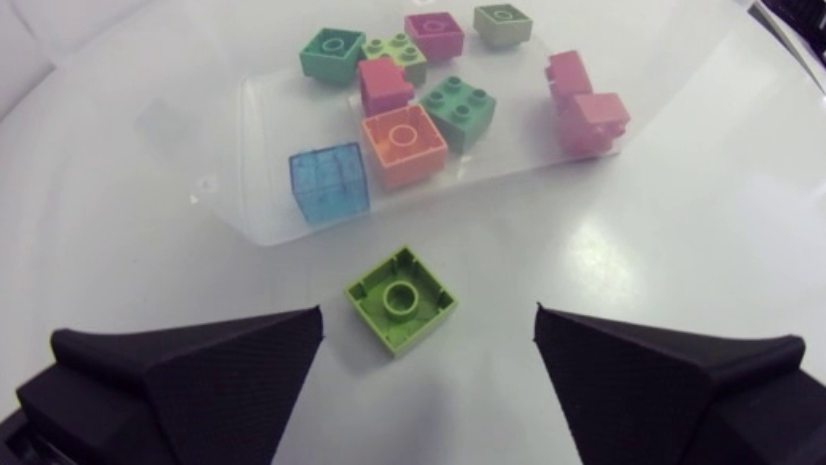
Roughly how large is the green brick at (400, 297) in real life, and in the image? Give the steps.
Actual span ~ 3.3 cm
Endpoints: (375, 267), (427, 331)
Apparent span = sqrt((427 - 375)**2 + (331 - 267)**2) = 82 px
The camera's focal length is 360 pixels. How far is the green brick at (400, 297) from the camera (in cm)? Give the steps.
Depth = focal length * actual span / apparent span = 360 * 3.3 / 82 = 14.5 cm
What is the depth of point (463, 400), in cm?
13.6
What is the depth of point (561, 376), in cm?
8.9
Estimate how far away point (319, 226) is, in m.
0.17
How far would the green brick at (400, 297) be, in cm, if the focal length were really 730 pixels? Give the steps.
Depth = focal length * actual span / apparent span = 730 * 3.3 / 82 = 29.4 cm
